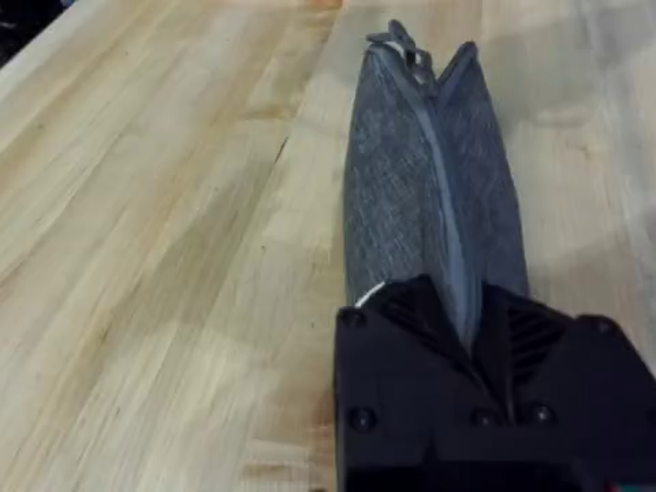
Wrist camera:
- The spot at pixel (297, 230) and the spot at pixel (644, 172): distance, in inches? Round it. Number only.
= 9
- How far off is the spot at pixel (297, 230) from whoever took this picture, in inches? Round it. Number only.
= 12
- Estimate the real-world distance between the spot at pixel (282, 193) and the spot at pixel (155, 407). Give it in inches. Round it. Number only.
= 6
- Seen from the camera, which is farther off, the spot at pixel (155, 407) or the spot at pixel (148, 289)?
= spot at pixel (148, 289)
- What's the range from the camera to the spot at pixel (55, 388), in inches? Round it. Number only.
= 10
- I need to know which of the spot at pixel (585, 304) and the spot at pixel (282, 193) is farther from the camera.
= spot at pixel (282, 193)
